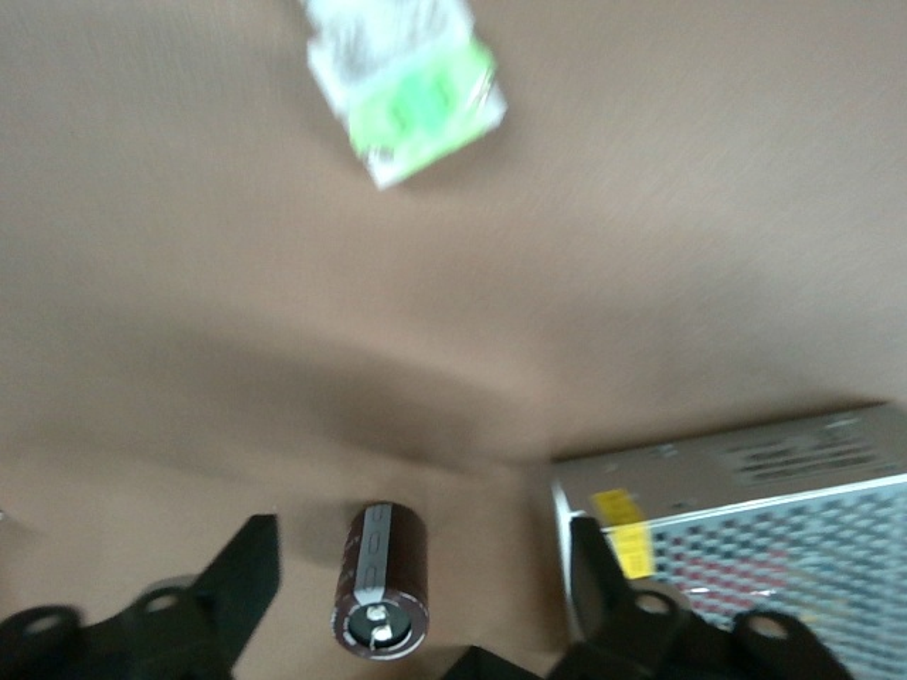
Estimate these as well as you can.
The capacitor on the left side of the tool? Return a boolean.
True

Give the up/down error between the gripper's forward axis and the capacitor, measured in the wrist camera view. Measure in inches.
Go 0.9 inches down.

